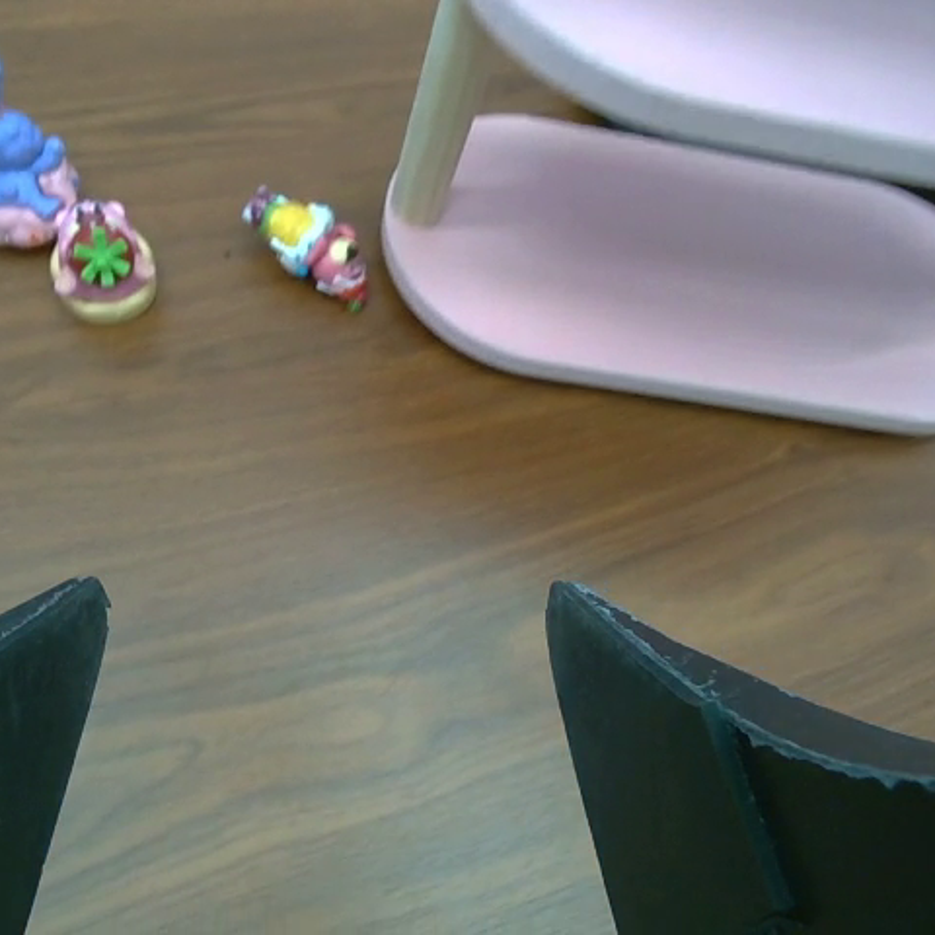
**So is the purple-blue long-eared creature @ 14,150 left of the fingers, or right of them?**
Left

